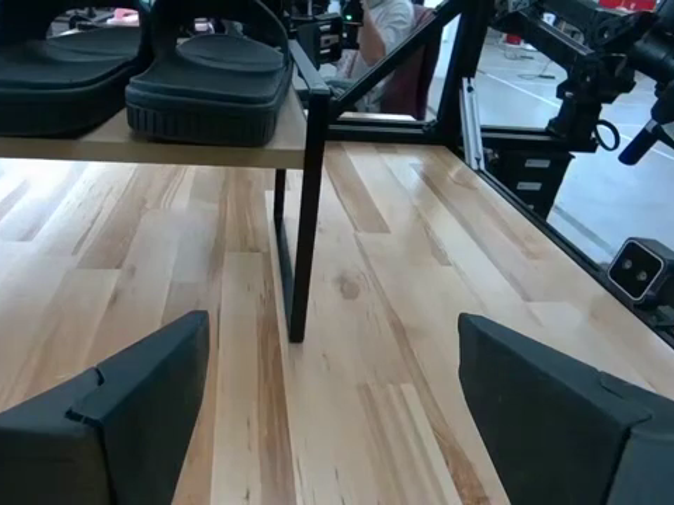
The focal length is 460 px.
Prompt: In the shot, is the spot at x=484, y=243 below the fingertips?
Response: no

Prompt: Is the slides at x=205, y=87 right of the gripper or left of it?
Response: left

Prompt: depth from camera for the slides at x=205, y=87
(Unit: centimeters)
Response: 23.1 cm

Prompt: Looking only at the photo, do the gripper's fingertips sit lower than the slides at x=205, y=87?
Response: yes

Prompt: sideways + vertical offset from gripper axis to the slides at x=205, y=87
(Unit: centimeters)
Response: left: 5.8 cm, up: 5.7 cm

